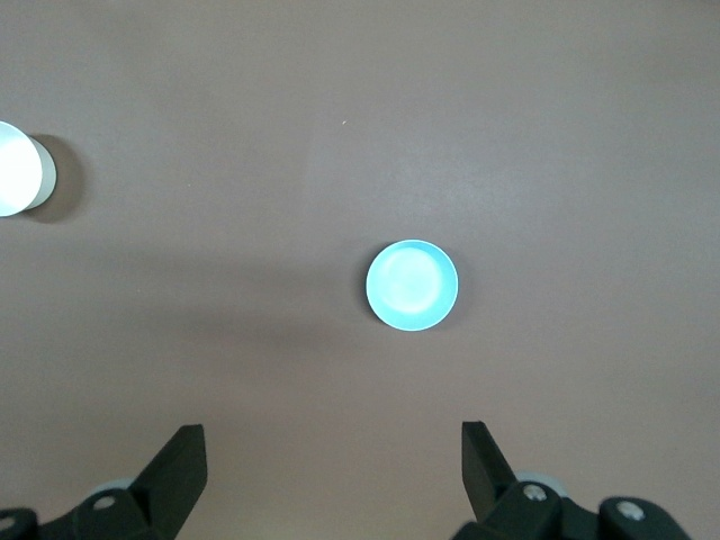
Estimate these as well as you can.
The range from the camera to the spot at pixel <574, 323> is 62.0 cm.
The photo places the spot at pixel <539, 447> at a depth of 64.4 cm.
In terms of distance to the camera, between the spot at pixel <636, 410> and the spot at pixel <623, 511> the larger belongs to the spot at pixel <636, 410>.
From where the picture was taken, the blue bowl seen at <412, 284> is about 60.6 cm away.
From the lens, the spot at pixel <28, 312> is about 62.5 cm away.
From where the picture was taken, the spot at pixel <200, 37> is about 57.5 cm away.
